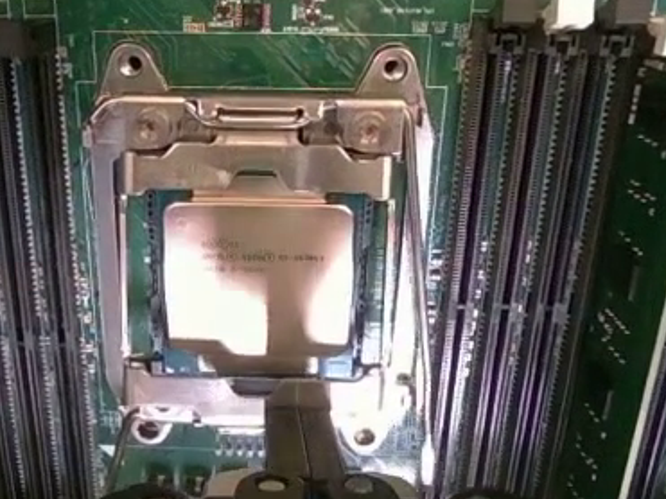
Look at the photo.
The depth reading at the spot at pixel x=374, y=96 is 152 mm.
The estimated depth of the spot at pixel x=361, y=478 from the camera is 113 mm.
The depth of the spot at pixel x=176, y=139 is 149 mm.
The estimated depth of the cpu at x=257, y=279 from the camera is 160 mm.
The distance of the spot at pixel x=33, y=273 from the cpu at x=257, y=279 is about 55 mm.
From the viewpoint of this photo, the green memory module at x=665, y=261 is 141 mm away.
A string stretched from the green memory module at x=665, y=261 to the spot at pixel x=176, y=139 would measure 99 mm.
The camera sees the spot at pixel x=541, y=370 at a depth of 180 mm.
